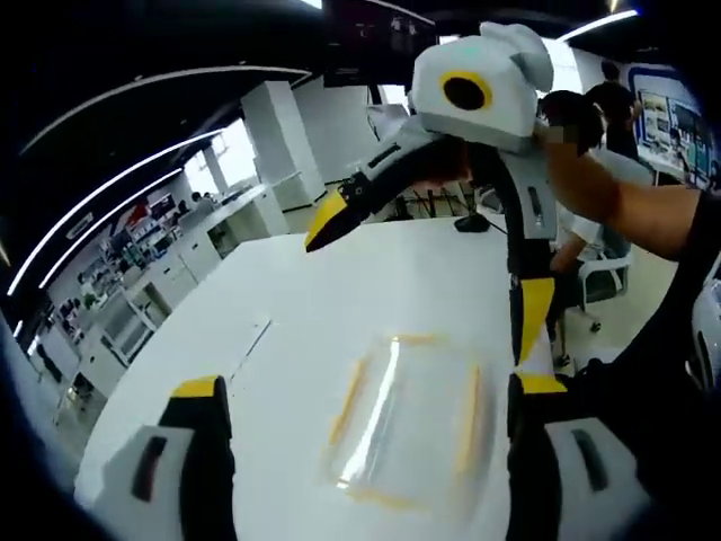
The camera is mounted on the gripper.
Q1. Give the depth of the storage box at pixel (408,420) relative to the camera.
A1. 0.27 m

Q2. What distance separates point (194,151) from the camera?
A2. 4.38 m

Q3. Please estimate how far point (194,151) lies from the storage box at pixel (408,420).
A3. 6.92 m

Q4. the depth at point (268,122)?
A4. 3.33 m

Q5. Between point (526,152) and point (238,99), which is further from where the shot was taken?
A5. point (238,99)

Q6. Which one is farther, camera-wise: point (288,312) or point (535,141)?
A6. point (288,312)

